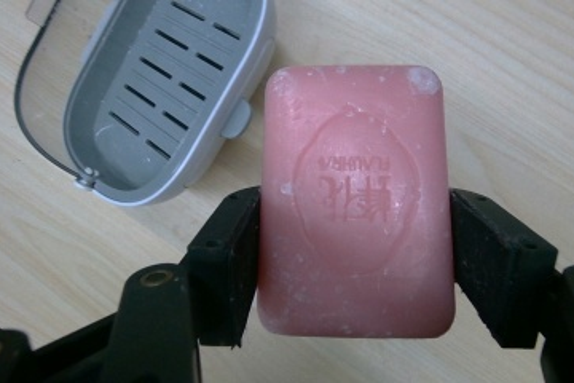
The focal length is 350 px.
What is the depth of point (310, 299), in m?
0.085
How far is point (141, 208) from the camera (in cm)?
21.0
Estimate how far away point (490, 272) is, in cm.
7.6
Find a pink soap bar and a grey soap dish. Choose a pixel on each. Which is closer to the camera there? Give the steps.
Pink soap bar: at (354, 275), depth ≈ 8.5 cm
Grey soap dish: at (144, 69), depth ≈ 17.3 cm
Compare the depths: 8.5 < 17.3
Closer to the camera: pink soap bar
